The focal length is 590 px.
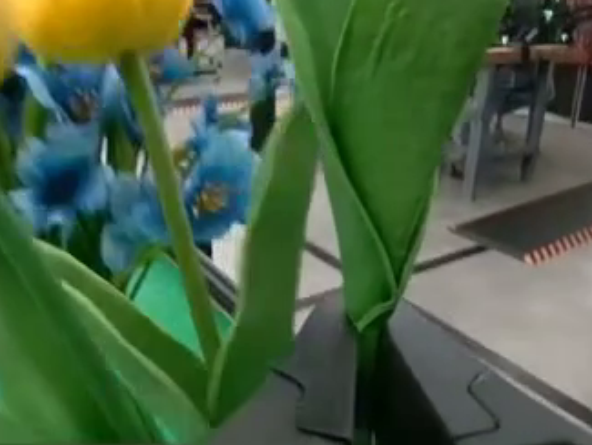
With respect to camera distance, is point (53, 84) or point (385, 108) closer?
point (385, 108)

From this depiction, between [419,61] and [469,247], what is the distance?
2.788 metres

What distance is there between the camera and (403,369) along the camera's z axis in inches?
3.02

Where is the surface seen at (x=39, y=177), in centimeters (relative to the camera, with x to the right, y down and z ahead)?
(-7.9, -1.4, 18.1)

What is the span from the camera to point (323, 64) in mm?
93

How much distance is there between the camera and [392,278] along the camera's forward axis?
93mm

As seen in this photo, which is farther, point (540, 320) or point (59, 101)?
point (540, 320)

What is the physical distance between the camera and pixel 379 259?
0.092 m

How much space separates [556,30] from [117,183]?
377.8 centimetres

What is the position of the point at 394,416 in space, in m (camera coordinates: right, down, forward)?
(0.014, 0.027, 0.081)

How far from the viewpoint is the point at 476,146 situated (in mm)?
3314

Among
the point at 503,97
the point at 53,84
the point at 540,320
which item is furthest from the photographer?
the point at 503,97

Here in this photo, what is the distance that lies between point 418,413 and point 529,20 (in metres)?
3.776

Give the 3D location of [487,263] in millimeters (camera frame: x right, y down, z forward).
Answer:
(837, 180, 2600)

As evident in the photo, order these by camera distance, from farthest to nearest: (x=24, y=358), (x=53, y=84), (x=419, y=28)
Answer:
(x=53, y=84) > (x=24, y=358) > (x=419, y=28)

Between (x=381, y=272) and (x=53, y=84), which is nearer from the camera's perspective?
(x=381, y=272)

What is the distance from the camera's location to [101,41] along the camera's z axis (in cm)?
12.6

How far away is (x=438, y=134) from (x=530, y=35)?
3719 mm

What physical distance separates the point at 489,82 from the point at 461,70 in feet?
10.903

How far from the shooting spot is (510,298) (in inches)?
91.73

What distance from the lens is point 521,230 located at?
2.946 m

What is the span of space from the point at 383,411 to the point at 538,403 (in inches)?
1.06

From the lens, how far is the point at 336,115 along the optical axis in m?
0.092
